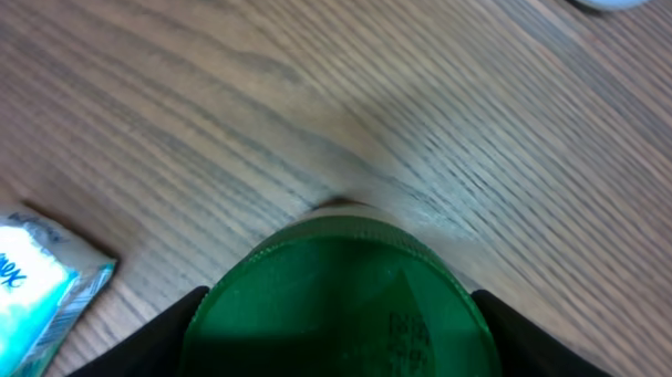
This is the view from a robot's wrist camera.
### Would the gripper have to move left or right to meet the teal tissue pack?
Left

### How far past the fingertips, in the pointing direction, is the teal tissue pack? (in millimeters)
31 millimetres

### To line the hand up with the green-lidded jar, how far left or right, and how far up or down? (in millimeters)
2 millimetres to the left, then 18 millimetres up

